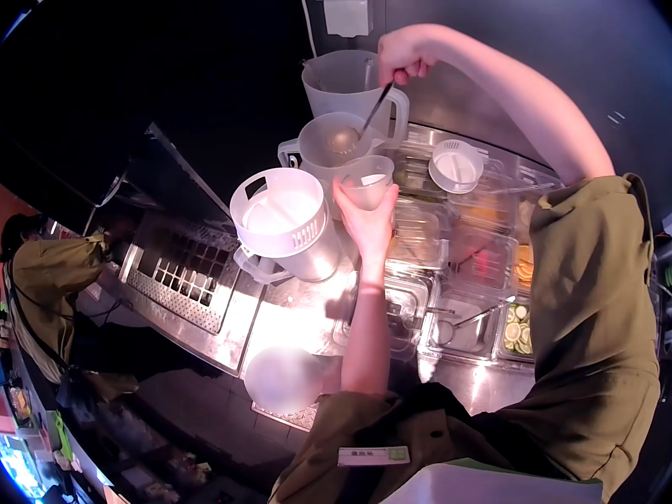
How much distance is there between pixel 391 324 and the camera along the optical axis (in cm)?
51.0

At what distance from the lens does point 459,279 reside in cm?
52.4

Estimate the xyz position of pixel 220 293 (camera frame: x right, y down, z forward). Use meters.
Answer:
(-0.287, 0.103, 0.596)

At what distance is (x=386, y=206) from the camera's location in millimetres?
347

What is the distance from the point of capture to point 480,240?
21.84 inches

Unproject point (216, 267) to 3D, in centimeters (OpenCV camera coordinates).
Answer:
(-30.7, 4.0, 61.8)

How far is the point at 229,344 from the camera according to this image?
553 millimetres

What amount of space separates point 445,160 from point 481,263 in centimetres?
26.2

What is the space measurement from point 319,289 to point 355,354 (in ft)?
0.812

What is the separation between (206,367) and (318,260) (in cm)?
98.3

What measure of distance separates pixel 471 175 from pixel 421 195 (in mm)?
150

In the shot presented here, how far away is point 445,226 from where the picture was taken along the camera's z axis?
1.800 feet

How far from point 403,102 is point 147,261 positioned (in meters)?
0.802

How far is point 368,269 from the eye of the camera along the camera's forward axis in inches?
13.75

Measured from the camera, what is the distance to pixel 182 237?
673mm

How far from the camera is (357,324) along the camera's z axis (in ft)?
1.159

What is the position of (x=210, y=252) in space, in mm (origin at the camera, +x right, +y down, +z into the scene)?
(-335, 1, 636)
